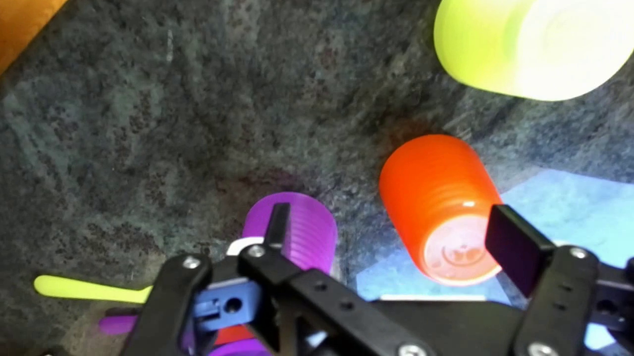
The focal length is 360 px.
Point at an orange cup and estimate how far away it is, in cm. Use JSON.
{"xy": [437, 188], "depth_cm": 20.3}
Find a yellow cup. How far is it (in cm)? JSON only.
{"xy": [538, 50], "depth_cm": 15.2}
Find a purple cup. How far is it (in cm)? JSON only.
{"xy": [313, 225], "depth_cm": 25.5}
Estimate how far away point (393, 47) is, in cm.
23.2
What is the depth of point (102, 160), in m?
0.275
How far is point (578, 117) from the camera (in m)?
0.247
